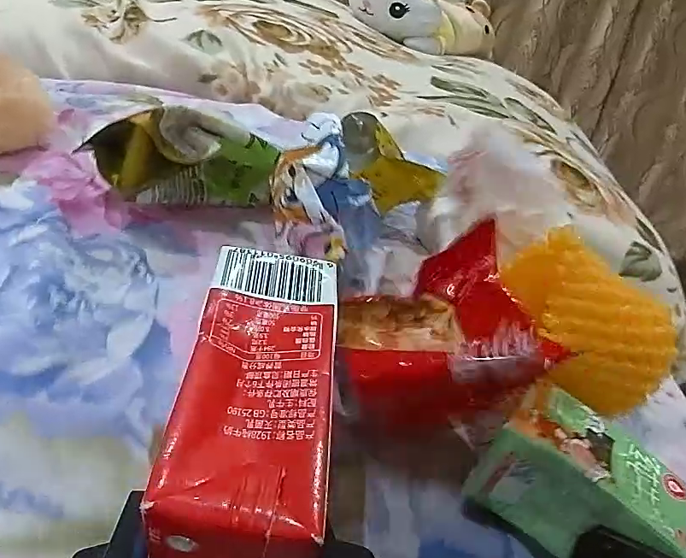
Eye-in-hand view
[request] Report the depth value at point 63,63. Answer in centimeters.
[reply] The depth is 45.6 cm.
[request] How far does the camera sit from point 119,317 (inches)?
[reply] The camera is 6.9 in from point 119,317.
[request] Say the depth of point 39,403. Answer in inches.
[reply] Its depth is about 5.3 in.
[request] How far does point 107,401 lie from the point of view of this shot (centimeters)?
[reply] Approximately 14.6 cm.
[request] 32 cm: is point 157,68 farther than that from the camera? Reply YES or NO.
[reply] YES
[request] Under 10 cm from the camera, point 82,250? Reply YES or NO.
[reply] NO
